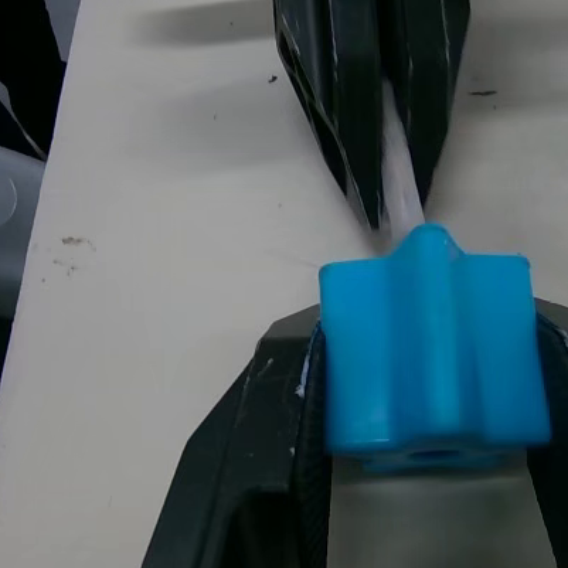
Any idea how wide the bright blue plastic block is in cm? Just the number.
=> 3.0
